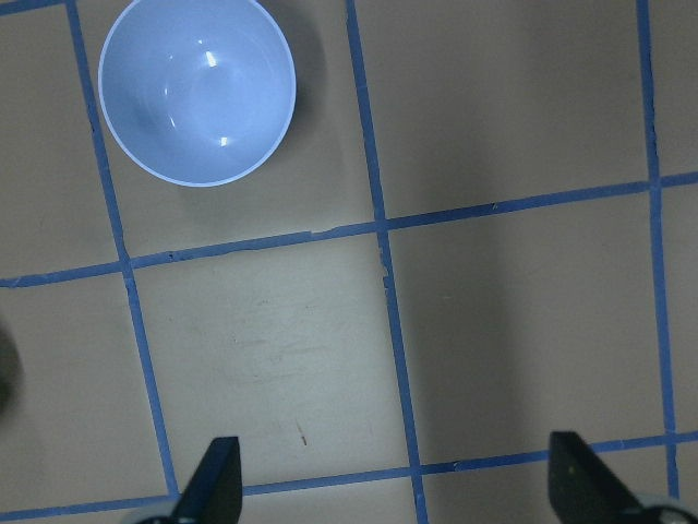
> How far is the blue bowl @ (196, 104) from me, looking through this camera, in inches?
17.3 inches or so.
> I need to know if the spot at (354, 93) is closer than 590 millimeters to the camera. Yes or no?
yes
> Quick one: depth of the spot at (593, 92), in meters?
0.431 meters, roughly.
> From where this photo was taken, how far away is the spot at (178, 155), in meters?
Roughly 0.422 meters.
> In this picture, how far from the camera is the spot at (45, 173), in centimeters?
46.5 centimeters.
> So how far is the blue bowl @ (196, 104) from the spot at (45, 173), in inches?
Roughly 6.3 inches.
